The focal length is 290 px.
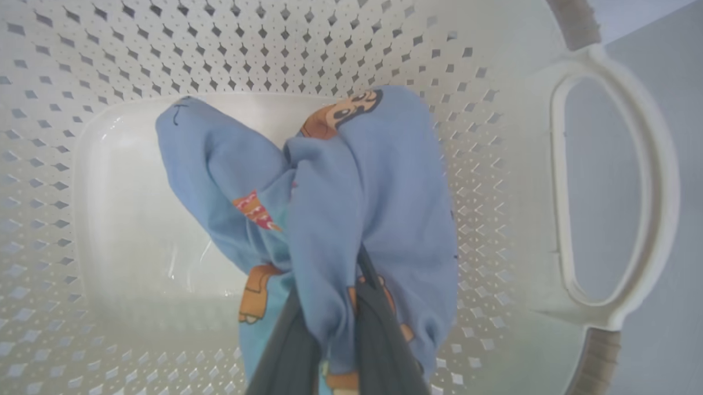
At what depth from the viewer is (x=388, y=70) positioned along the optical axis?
0.17 meters

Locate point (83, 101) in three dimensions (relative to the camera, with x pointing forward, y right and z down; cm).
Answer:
(16.6, -16.7, -6.0)

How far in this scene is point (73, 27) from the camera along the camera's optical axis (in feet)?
0.39

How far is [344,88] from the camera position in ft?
0.66

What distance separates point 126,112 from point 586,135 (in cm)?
40.9

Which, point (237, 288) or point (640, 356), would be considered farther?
point (640, 356)

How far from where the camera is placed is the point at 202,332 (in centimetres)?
20.4

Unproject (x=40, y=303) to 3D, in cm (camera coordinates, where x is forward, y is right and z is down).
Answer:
(16.7, -19.9, 6.8)

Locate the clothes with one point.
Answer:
(375, 184)

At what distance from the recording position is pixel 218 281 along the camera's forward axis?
0.21m

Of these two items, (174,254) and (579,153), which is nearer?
(174,254)

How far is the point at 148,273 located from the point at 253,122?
0.13 m

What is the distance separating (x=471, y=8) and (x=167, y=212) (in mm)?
225

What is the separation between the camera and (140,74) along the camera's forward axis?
0.16m

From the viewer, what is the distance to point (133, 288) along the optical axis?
0.20m

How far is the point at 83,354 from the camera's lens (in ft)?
0.56

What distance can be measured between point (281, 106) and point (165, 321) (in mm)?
178

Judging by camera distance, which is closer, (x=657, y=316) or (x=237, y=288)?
(x=237, y=288)
